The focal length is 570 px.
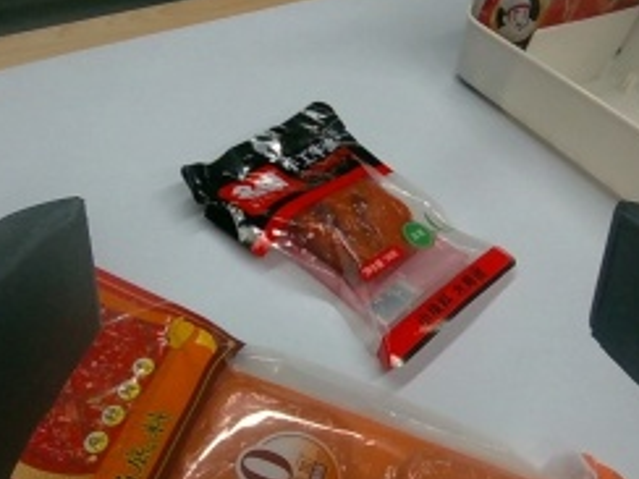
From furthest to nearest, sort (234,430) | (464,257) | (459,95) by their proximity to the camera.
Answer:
1. (459,95)
2. (464,257)
3. (234,430)

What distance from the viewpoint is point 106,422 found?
0.211 metres

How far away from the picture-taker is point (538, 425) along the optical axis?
248 millimetres

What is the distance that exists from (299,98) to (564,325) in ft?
0.739

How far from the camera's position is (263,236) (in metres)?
0.284

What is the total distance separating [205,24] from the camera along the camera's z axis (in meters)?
0.447

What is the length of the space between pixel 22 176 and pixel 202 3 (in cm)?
26.2

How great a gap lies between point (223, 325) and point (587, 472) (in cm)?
16.4

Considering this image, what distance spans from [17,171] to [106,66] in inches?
4.59

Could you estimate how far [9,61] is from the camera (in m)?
0.388

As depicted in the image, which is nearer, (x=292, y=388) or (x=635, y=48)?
(x=292, y=388)

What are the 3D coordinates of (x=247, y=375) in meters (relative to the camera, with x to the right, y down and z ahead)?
(-0.030, 0.056, 0.232)

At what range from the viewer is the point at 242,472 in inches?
7.72

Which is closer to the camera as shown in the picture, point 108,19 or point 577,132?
point 577,132

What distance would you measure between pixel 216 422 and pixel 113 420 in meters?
0.040

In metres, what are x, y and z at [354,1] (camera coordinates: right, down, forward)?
(0.032, -0.216, 0.521)

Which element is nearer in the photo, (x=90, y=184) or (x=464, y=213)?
(x=90, y=184)

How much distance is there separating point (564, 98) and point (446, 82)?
0.330ft

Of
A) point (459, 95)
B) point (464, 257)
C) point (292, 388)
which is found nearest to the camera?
point (292, 388)

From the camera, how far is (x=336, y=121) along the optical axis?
1.174 ft

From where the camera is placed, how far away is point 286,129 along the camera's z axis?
347mm

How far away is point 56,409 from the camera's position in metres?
0.214

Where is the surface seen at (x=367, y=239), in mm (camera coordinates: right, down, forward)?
(24, 0, 284)
